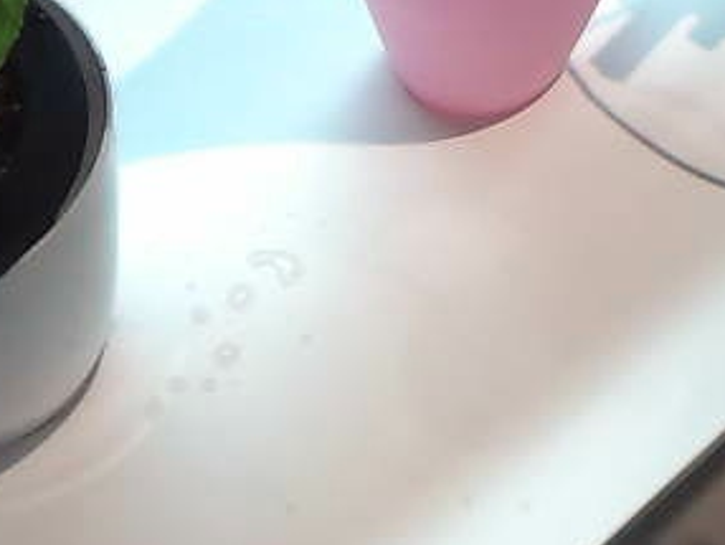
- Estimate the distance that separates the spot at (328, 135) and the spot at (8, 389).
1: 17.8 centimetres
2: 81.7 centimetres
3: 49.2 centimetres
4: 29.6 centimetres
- 1
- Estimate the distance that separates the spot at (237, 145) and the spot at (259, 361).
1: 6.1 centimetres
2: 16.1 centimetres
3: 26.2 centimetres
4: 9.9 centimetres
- 4
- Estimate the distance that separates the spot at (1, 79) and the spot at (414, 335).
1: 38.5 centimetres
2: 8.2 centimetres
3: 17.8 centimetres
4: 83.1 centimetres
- 3
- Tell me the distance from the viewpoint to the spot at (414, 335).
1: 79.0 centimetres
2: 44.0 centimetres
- 2
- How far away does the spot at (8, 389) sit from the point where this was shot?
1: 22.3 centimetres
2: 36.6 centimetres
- 2
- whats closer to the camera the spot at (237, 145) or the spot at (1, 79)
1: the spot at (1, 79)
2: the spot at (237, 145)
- 1
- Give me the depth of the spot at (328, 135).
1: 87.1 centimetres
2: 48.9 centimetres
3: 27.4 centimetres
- 2
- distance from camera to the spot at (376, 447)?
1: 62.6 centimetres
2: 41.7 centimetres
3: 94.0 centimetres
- 2
